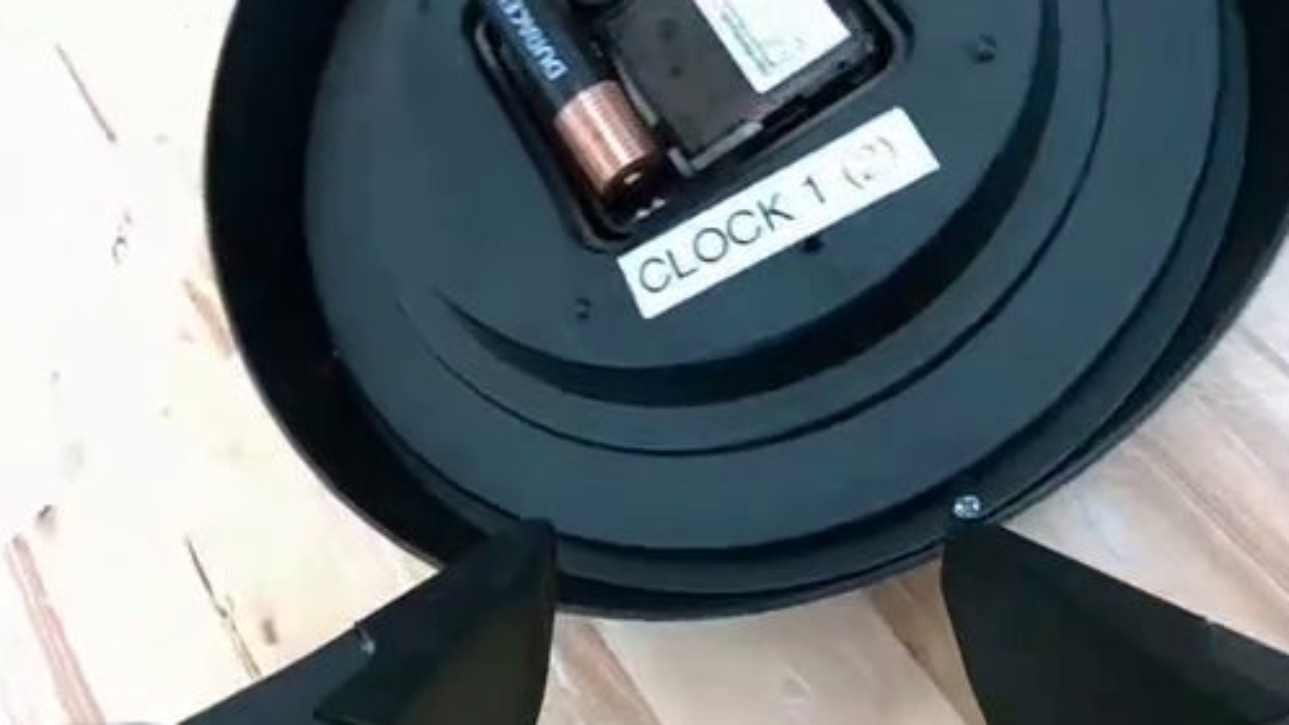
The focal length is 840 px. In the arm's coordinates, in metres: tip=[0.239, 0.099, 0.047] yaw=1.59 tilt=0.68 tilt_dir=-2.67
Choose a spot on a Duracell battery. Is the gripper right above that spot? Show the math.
Duracell battery: pixel (573, 84)
Spot straight below the gripper: (811, 569)
Gap right in the picture ≈ -0.035 m
Gap up in the picture ≈ 0.086 m
Picture right, in the arm's axes = (cos(yaw), sin(yaw)) = (cos(1.59), sin(1.59)) = (-0.019, 1.000)
Picture up, in the arm's axes = (-sin(yaw), cos(yaw)) = (-1.000, -0.019)
Move = gap right · picture right + gap up · picture up = -0.035 · (-0.019, 1.000) + 0.086 · (-1.000, -0.019) = (-0.085, -0.037) m
Target = tip + move = (0.239, 0.099) + (-0.085, -0.037) = (0.154, 0.062) m
Length of the move = √((-0.085)² + (-0.037)²) = 0.093 m
Lined up (within 0.02 m)? 0.093 ≥ 0.02, so no
